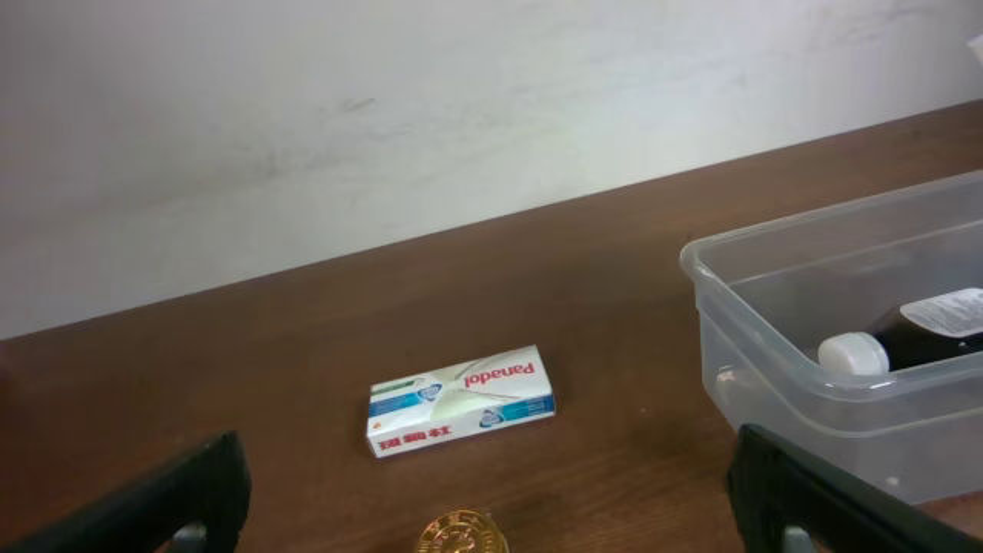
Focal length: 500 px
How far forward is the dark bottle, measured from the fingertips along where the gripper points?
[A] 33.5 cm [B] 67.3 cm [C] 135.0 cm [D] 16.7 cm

[D] 16.7 cm

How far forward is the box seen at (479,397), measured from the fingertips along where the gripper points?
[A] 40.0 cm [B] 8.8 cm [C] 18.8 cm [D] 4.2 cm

[C] 18.8 cm

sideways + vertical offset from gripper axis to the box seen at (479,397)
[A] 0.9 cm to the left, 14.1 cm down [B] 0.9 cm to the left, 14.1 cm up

[A] 0.9 cm to the left, 14.1 cm down

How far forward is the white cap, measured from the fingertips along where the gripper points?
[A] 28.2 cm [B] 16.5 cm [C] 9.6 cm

[B] 16.5 cm

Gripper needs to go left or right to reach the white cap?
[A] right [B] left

[A] right

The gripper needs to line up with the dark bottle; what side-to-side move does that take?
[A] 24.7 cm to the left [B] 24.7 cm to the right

[B] 24.7 cm to the right

